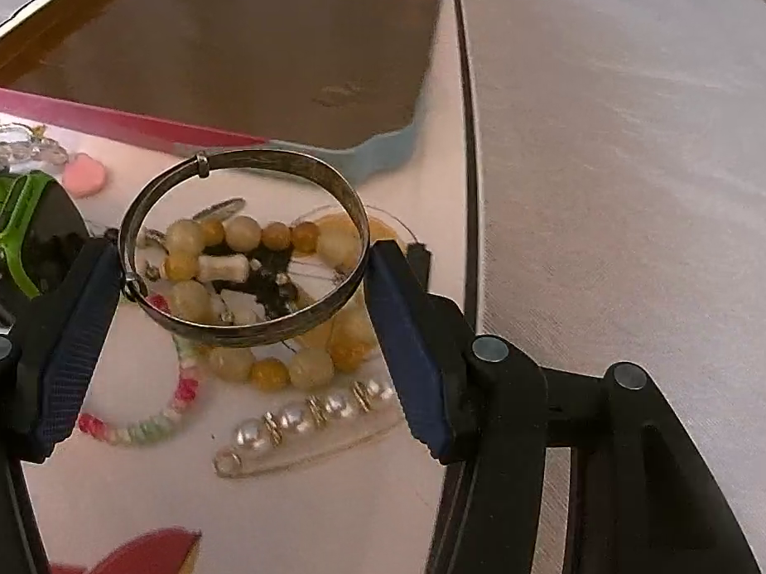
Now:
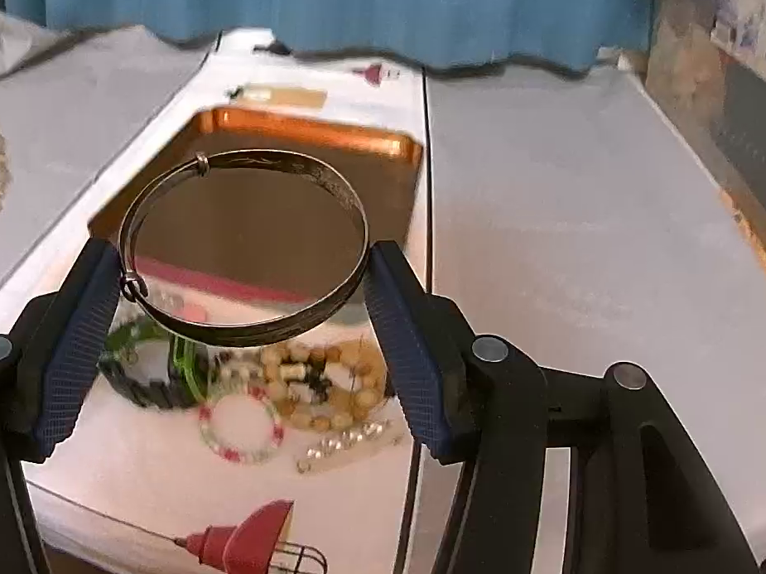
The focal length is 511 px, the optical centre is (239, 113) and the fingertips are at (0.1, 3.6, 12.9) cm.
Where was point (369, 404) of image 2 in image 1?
[363, 340]
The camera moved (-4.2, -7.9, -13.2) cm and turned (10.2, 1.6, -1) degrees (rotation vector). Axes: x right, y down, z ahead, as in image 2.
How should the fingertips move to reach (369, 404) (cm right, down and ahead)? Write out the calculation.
In image 1: (363, 340)
Lens distortion: too large to triangulate
Depth ≈ 26.1 cm
Right of the camera ≈ 7.8 cm
Down from the camera ≈ 17.3 cm
From the fingertips = (right, down, depth) - fingertips = (7.8, 17.3, 26.1) - (0.1, 3.6, 12.9) = (7.7, 13.7, 13.2) cm
If I closed now, would that point be between the fingertips? no
